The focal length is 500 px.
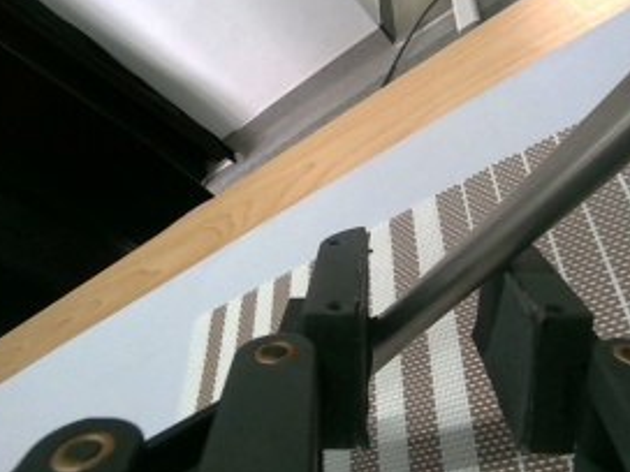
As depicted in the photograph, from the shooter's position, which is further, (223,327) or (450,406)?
(223,327)

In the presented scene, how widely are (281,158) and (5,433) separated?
0.916 ft

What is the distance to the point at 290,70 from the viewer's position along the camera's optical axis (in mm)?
1795

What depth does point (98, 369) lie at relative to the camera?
336mm

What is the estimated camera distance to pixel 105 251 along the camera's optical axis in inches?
64.23

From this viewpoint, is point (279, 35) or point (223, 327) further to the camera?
point (279, 35)

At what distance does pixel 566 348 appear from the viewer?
0.232ft

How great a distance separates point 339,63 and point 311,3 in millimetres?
215

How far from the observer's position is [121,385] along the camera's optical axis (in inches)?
11.90

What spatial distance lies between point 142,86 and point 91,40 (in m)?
0.197

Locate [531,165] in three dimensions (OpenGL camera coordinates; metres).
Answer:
(0.078, 0.025, -0.172)

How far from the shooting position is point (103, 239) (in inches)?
62.74

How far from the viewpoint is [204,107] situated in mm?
1937

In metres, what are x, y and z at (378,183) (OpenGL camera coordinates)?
(0.030, 0.024, -0.229)

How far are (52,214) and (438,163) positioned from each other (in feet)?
4.968

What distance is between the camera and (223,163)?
81.30 inches

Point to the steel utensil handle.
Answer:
(607, 130)

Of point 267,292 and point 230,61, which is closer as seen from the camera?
point 267,292
